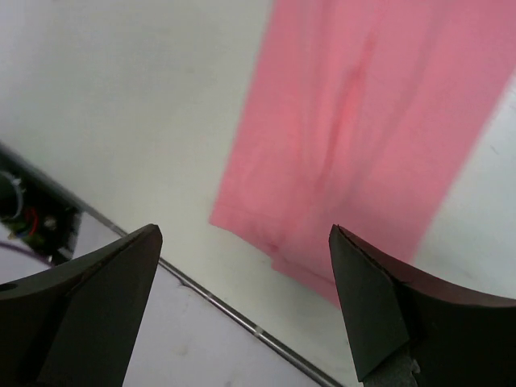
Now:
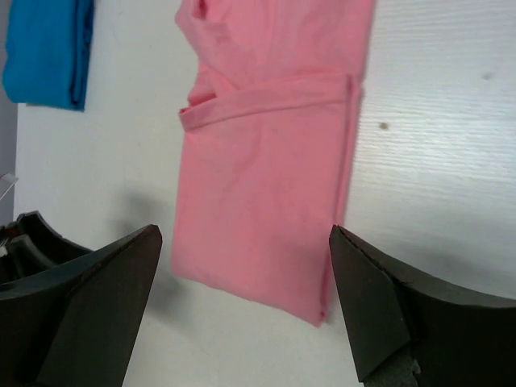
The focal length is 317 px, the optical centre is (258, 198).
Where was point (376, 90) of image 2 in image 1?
out of view
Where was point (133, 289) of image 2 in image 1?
on the gripper
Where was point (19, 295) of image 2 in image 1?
on the gripper
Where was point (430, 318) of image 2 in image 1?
on the gripper
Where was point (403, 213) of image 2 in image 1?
out of view
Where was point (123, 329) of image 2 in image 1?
on the gripper
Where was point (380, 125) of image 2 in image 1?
out of view
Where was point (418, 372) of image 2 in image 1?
on the gripper
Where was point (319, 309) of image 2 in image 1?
out of view
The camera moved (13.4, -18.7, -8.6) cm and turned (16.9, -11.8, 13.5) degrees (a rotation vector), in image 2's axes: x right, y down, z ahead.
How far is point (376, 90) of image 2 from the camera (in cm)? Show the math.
Match in image 1: out of view, so can't triangulate
Depth ≈ 25.5 cm
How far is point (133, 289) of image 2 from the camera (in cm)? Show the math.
Match in image 1: it moves with the camera, so can't triangulate
Depth ≈ 11.8 cm
